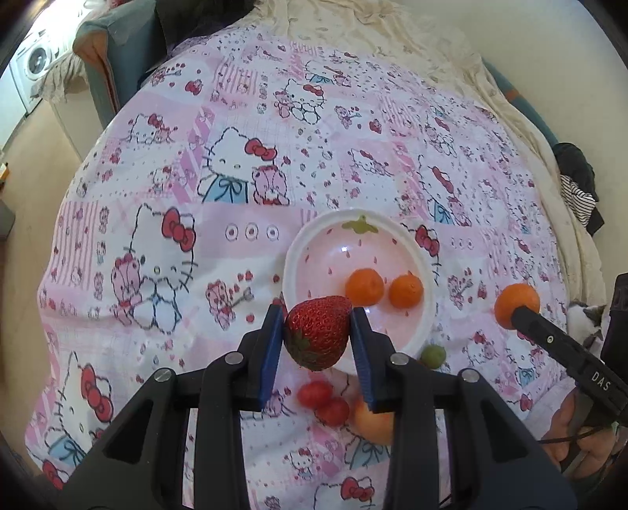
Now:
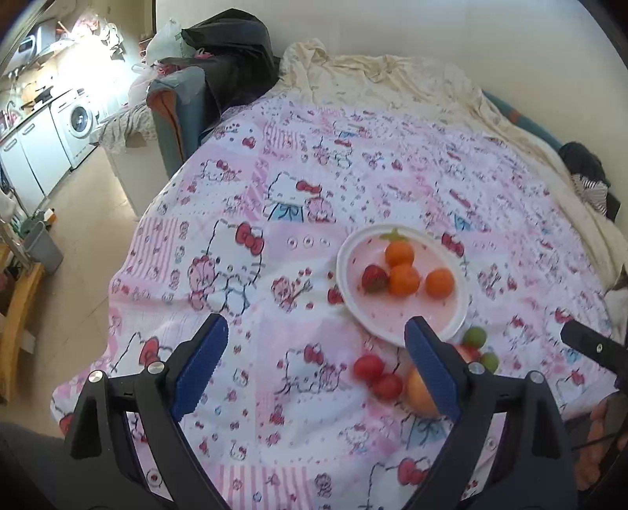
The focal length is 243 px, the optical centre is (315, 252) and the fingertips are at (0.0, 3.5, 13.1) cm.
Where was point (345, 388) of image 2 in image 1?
[289, 413]
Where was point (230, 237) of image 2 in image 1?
[156, 228]
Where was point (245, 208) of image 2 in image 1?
[175, 185]
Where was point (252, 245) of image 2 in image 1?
[182, 239]
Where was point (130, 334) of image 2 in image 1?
[67, 353]
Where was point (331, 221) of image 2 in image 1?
[283, 203]
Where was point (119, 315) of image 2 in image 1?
[53, 331]
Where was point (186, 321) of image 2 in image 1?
[116, 343]
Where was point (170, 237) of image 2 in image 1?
[91, 229]
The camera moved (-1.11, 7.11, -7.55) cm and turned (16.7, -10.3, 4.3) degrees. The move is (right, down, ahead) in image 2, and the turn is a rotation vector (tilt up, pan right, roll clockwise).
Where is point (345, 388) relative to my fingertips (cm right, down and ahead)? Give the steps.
Match in image 1: (289, 413)
Lens distortion: too large to triangulate
Estimated depth ≈ 22.3 cm
Right of the camera ≈ 3.1 cm
Down from the camera ≈ 14.2 cm
From the fingertips = (right, down, depth) - fingertips = (3.1, 14.2, 22.3) - (0.0, 3.5, 13.1) = (3.1, 10.7, 9.2) cm
Between the fingers? no
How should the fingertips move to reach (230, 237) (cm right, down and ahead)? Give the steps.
Match in image 1: (156, 228)
Lens distortion: large, but it mostly cancels out here
Without the rotation = (156, 228) rotated by (-16.7, 10.3, -4.3) degrees = (211, 308)
Parallax in y = 308 - 237 = 71 px
Pixels from centre = 308 - 252 = 56 px
Depth = (focal length × move down - pixels from centre × move ahead) / parallax = (243 × 7.11 - 56 × (-7.55)) / 71 = (1727.73 - (-422.8)) / 71 = 2150.53 / 71 = 30.3 cm
Right of the camera ≈ -11.0 cm
Down from the camera ≈ -2.0 cm
From the fingertips = (right, down, depth) - fingertips = (-11.0, -2.0, 30.3) - (0.0, 3.5, 13.1) = (-11.0, -5.5, 17.2) cm
Between the fingers? no
